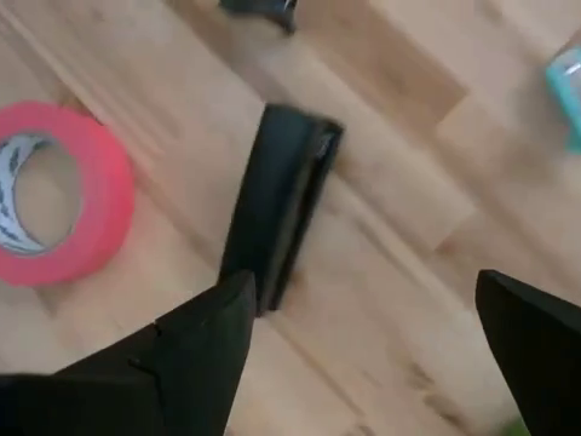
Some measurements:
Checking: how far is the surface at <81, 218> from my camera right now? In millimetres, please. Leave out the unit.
261
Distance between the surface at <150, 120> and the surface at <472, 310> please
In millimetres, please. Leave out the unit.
237
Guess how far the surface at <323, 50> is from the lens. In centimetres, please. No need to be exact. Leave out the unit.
24
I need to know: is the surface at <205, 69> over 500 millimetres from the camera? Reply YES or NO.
NO
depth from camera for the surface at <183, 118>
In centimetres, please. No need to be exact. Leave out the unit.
27
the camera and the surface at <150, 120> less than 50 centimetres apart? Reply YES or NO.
YES
